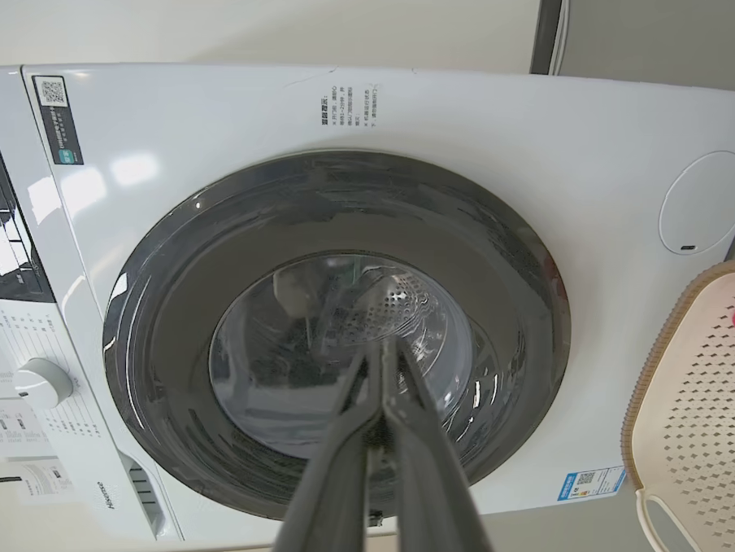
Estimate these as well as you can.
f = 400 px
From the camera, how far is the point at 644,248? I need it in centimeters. 48.7 cm from the camera.
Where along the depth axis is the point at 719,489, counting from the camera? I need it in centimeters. 42.2 cm from the camera.
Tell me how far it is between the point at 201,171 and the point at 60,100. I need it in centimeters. Straight line: 13.9 cm.
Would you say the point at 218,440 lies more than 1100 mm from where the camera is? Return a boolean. False
